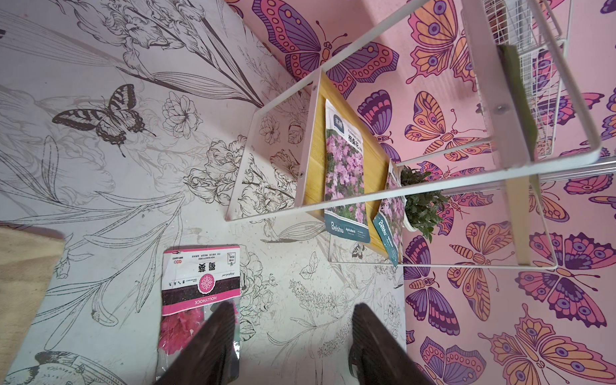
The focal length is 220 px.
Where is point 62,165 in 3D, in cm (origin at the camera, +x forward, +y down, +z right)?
(21.5, -2.6, -25.1)

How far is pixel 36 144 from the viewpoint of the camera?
203mm

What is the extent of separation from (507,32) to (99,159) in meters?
0.662

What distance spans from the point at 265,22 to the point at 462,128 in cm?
60.3

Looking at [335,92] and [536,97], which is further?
[536,97]

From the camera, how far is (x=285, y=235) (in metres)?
0.438

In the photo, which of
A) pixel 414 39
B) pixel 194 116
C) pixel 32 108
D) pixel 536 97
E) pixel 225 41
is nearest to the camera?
pixel 32 108

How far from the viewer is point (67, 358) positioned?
20.0cm

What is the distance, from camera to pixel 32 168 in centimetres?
19.8

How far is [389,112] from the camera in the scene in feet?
2.144

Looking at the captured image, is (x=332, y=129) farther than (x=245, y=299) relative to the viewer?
No

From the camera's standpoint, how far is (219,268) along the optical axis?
0.321m

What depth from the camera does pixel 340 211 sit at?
286 mm

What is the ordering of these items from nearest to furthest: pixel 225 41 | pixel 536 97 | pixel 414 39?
pixel 225 41, pixel 414 39, pixel 536 97

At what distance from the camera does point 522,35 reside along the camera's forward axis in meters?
0.412

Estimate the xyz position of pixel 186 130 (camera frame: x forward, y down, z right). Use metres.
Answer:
(0.319, -0.085, -0.179)

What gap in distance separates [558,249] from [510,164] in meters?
0.829

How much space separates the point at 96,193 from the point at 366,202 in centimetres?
34.7

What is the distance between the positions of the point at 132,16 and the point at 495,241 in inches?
42.76

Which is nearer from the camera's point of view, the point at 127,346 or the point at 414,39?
the point at 127,346

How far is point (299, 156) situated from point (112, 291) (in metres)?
0.380

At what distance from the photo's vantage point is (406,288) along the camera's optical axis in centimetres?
89.4

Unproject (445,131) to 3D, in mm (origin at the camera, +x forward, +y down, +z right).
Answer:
(695, -173, 412)
